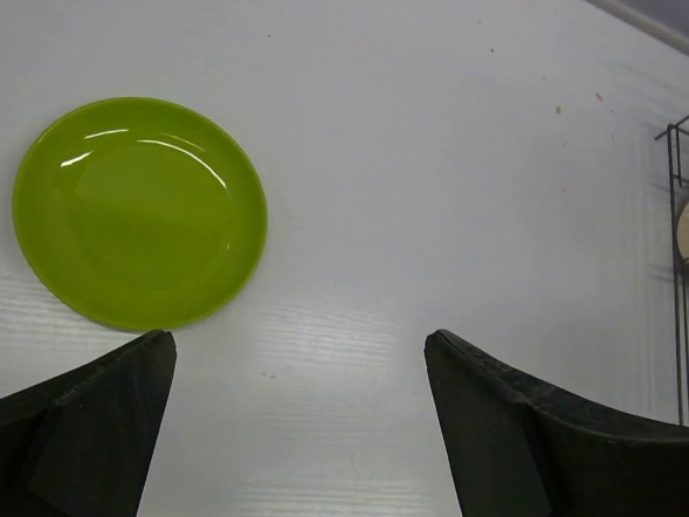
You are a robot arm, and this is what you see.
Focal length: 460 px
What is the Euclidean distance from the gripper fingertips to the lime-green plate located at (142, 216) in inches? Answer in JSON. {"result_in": 7.6}
